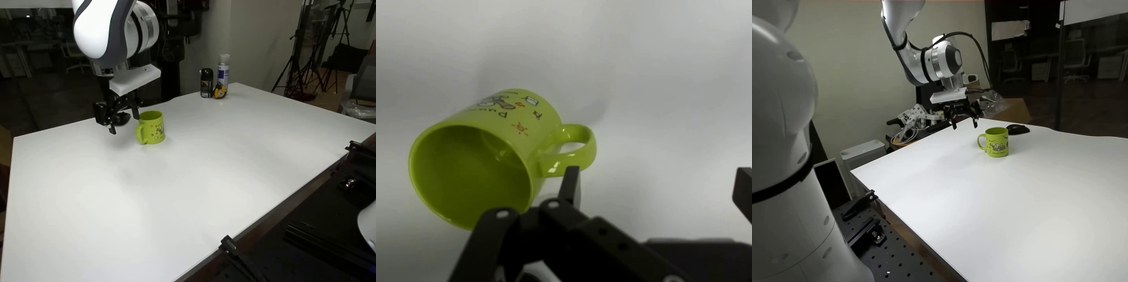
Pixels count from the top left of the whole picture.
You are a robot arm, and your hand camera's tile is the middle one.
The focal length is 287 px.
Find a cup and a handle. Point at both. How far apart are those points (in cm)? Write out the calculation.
Cup: pixel (470, 176), depth: about 24.9 cm
Handle: pixel (588, 151), depth: about 20.9 cm
Gap across the image: about 10.6 cm
Depth gap = 24.9 - 20.9 = 4.0 cm
Total distance = sqrt(gap across the image^2 + depth gap^2) = sqrt(10.6^2 + 4.0^2) = 11.3 cm
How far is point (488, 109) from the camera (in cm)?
19.9
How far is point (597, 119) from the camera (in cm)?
26.9
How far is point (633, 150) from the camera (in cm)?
27.9
